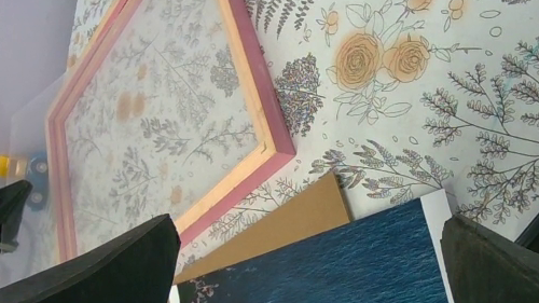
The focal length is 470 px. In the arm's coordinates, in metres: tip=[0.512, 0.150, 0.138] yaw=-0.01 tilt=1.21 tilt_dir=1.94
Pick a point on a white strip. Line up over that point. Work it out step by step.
White strip: at (434, 201)
Spot straight below the gripper: (483, 235)
Gap right in the picture: about -0.024 m
Gap up in the picture: about 0.020 m
Picture right, in the arm's axes = (cos(yaw), sin(yaw)) = (cos(-0.01), sin(-0.01)) = (1.000, -0.010)
Picture up, in the arm's axes = (-sin(yaw), cos(yaw)) = (0.010, 1.000)
Move = gap right * picture right + gap up * picture up = -0.024 * (1.000, -0.010) + 0.020 * (0.010, 1.000) = (-0.024, 0.020) m
New position = tip + move = (0.512, 0.150) + (-0.024, 0.020) = (0.488, 0.170) m
Distance to move = sqrt((-0.024)^2 + 0.020^2) = 0.031 m
Lined up to begin with (within 0.02 m)? 0.031 >= 0.02, so no
